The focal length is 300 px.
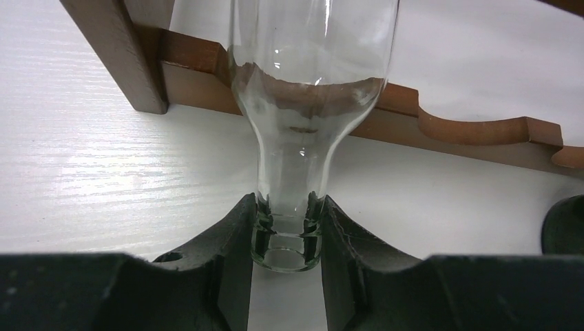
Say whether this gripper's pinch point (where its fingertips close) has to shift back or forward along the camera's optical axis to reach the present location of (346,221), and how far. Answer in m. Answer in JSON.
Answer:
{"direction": "back", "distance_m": 0.044}

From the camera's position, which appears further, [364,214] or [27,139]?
[364,214]

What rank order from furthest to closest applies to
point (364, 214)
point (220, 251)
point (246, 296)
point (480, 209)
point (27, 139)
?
point (480, 209)
point (364, 214)
point (27, 139)
point (246, 296)
point (220, 251)

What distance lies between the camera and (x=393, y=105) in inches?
5.47

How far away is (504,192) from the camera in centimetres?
20.4

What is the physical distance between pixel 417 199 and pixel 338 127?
0.088 m

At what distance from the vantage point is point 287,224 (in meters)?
0.133

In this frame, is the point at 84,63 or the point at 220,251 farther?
the point at 84,63

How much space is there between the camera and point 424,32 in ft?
0.671

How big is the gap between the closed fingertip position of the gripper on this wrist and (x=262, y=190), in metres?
0.019

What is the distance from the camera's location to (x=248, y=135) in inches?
6.34

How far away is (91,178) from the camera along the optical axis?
137mm

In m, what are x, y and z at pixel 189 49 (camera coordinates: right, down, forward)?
(-0.039, -0.045, 0.116)

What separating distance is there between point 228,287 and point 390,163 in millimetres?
135

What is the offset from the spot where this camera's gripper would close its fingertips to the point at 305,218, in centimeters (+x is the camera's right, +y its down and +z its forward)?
(0.8, 0.7, -1.6)

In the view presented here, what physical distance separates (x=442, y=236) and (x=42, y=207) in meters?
0.213

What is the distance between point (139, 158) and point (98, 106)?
0.031m

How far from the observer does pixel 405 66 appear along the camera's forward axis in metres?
0.195

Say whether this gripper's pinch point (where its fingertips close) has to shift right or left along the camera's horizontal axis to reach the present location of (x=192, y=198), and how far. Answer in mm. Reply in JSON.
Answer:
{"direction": "left", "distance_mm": 47}

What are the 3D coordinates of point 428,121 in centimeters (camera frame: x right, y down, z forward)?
(7.6, -2.5, 16.4)

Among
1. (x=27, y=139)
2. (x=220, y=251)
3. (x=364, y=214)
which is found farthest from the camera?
(x=364, y=214)

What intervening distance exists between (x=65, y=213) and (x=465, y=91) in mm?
246

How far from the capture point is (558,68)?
0.239 m

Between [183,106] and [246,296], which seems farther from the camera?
[183,106]

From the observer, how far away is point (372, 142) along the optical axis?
7.13 inches

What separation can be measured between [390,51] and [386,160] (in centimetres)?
6.8

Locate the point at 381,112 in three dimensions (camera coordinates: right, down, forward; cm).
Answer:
(4.3, -2.5, 14.0)
